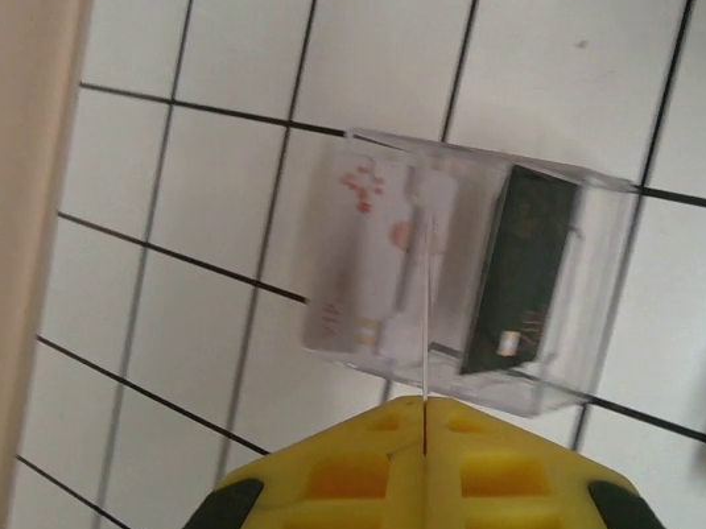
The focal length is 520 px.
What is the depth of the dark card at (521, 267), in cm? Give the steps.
Actual size: about 8.7 cm
Endpoints: (499, 368), (543, 172)
Apparent size = sqrt((543 - 499)^2 + (368 - 172)^2) = 201 px
Distance = focal length * actual size / apparent size = 520 * 8.7 / 201 = 22.5 cm
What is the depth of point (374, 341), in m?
0.234
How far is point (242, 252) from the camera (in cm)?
32.7
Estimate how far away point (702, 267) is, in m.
0.226
